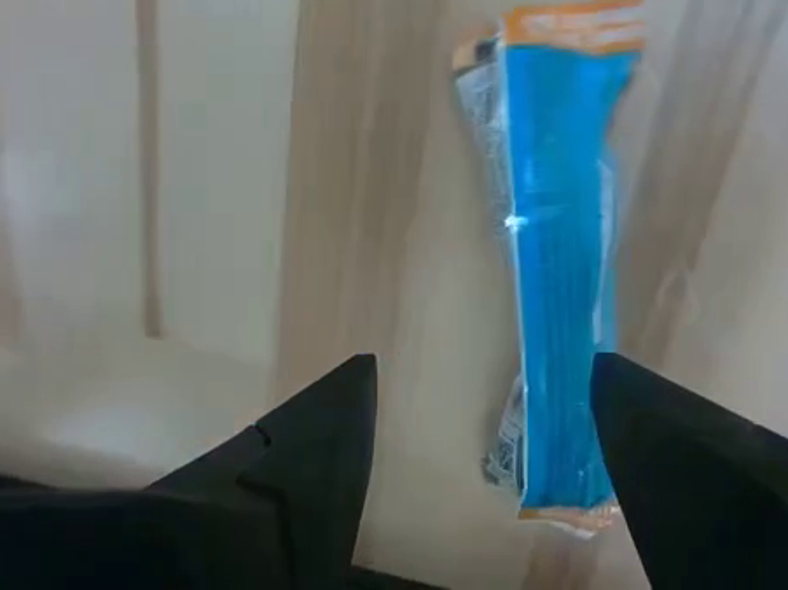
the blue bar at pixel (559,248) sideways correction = Right 0.018 m
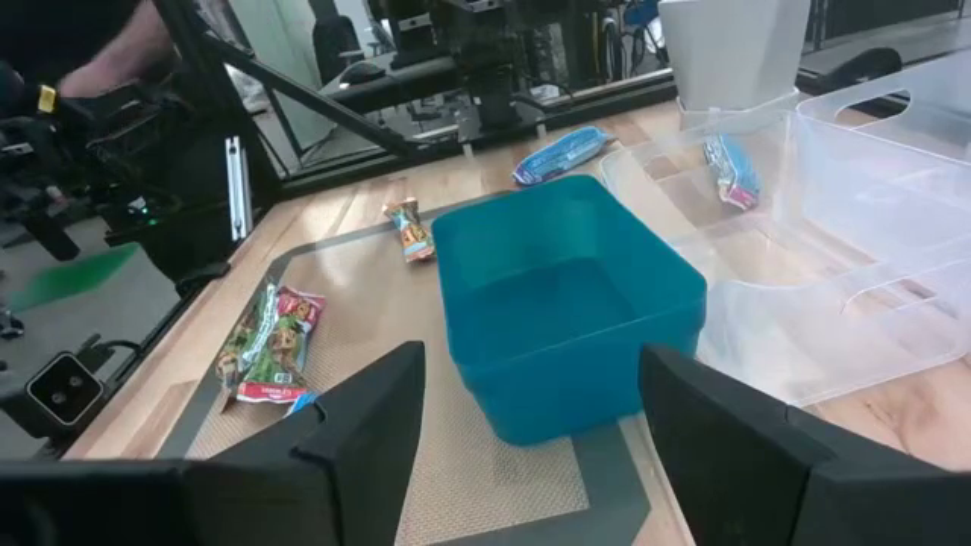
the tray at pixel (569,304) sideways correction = Right 0.049 m
